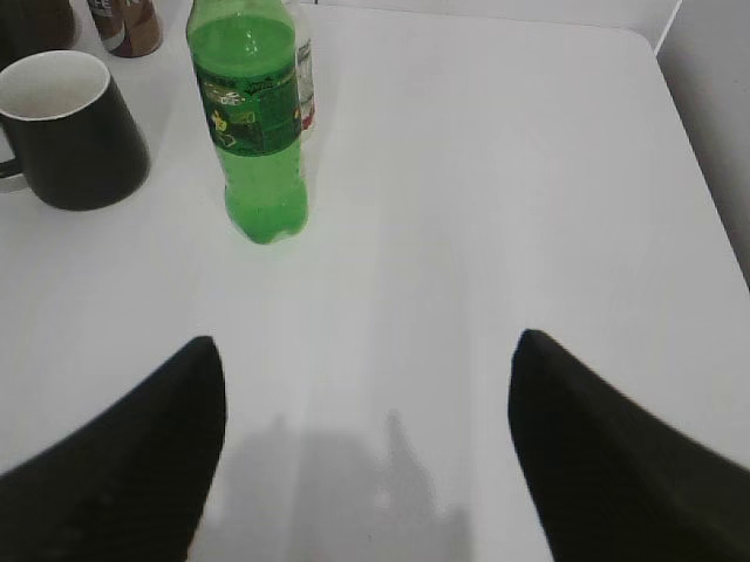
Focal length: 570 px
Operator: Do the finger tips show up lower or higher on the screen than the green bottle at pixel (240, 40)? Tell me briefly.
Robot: The finger tips are lower in the camera image.
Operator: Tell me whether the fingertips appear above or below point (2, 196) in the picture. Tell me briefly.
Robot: In the picture, the fingertips are below point (2, 196).
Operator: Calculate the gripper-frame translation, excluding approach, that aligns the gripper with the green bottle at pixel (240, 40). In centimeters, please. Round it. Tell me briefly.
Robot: You'd go 6 cm to the left and 5 cm up.
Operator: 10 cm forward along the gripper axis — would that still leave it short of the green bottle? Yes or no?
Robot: Yes
